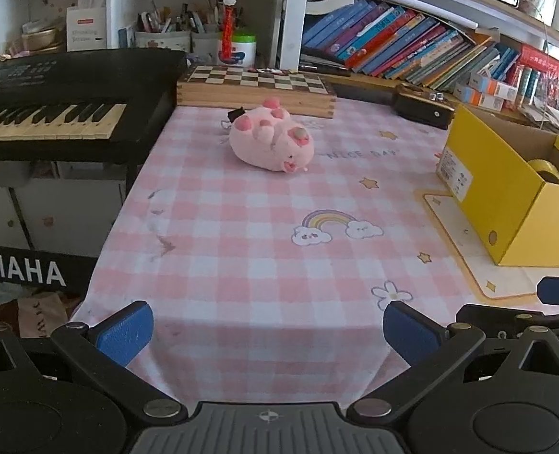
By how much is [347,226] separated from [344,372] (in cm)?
15.7

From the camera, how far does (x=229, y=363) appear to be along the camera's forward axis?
12.07 inches

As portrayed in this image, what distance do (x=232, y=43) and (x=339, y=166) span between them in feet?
1.461

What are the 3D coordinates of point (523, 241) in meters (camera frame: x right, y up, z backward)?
(0.281, -0.018, -0.343)

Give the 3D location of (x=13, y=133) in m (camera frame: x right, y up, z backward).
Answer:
(-0.438, 0.153, -0.459)

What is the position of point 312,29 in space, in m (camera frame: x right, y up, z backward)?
(0.079, 0.458, -0.742)

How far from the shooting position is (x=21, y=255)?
754 millimetres

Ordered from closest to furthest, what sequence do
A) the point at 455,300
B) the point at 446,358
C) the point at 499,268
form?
the point at 446,358 → the point at 455,300 → the point at 499,268

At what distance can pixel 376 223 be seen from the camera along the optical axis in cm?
40.1

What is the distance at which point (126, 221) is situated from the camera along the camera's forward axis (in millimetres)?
350

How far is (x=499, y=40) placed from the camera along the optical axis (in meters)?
0.799

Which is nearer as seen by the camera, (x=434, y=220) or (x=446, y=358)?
(x=446, y=358)

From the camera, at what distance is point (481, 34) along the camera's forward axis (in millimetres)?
752

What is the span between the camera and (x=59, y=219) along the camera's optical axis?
1005mm

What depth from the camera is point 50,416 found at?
50mm

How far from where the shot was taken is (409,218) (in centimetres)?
41.9

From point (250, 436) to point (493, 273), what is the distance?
0.395 metres

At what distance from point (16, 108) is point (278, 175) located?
0.521 meters

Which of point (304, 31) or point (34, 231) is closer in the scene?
point (304, 31)

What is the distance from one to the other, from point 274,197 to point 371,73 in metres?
0.571

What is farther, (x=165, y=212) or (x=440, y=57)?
(x=440, y=57)

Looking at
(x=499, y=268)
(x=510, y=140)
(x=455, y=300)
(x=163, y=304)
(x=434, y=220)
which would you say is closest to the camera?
(x=163, y=304)

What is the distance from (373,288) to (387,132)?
401mm
